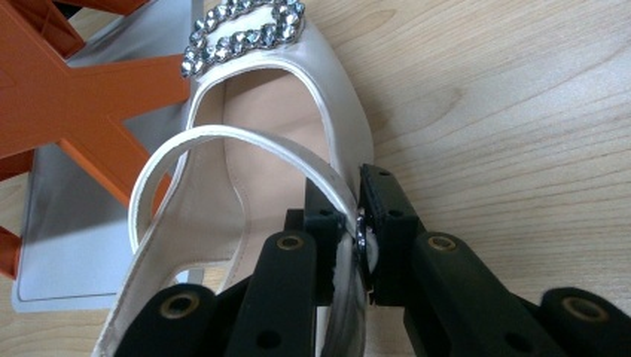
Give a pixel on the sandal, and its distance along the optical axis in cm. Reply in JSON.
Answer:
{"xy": [246, 201], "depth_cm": 16.7}

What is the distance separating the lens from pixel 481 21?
0.508 ft

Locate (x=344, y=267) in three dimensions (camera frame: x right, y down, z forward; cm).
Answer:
(0.7, 2.2, 8.1)

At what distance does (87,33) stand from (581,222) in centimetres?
45.4

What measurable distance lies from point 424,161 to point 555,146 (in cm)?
5.2

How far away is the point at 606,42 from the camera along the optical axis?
13.0 centimetres

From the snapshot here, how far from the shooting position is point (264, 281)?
61mm

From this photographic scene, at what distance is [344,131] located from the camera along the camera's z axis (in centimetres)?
11.6

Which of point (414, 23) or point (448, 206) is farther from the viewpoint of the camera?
point (414, 23)

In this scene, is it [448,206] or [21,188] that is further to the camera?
[21,188]

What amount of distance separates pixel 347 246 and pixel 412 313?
2.2 cm

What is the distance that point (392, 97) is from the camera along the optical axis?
17.0 centimetres

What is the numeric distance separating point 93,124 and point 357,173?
5.55 inches

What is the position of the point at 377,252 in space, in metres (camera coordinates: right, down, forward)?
(0.015, 0.018, 0.079)

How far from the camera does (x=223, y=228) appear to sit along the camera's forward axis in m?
0.161

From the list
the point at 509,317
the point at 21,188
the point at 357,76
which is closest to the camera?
the point at 509,317

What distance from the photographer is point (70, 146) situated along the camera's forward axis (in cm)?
15.6

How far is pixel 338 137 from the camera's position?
10.8cm
